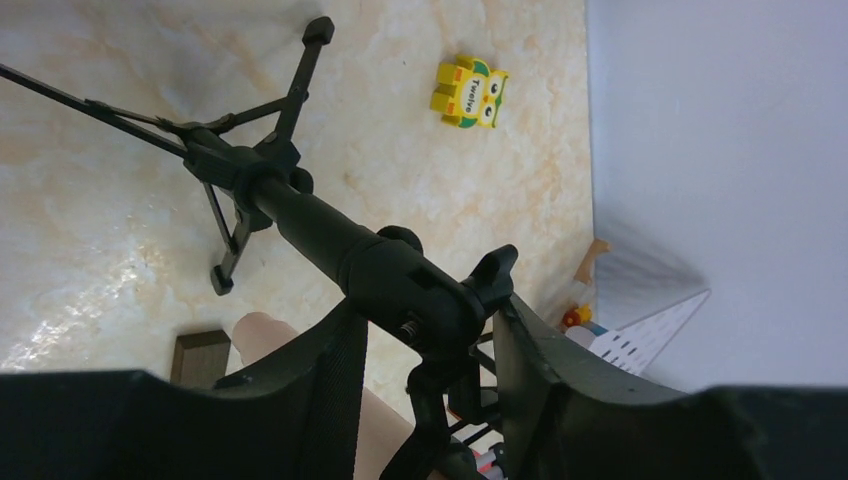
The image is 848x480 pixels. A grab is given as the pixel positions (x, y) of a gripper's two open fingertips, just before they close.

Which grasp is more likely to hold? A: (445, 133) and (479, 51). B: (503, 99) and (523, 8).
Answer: A

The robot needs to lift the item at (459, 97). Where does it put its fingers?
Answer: [[454, 137], [475, 45]]

